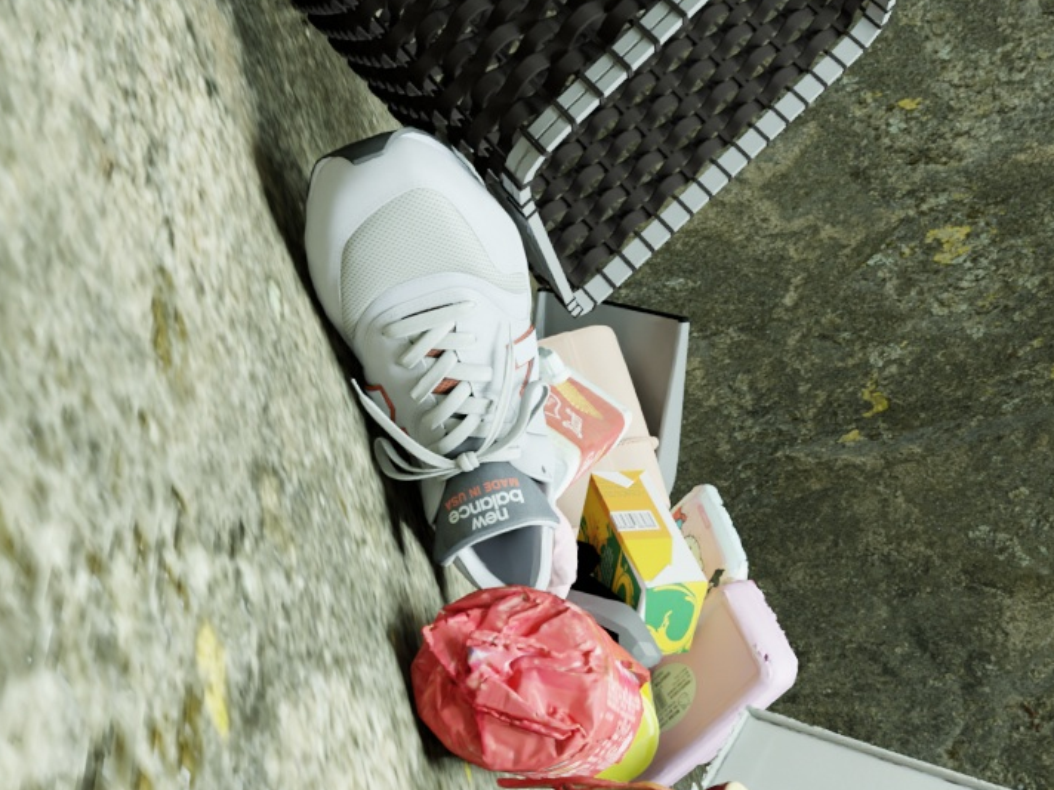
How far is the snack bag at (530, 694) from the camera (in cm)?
57.6
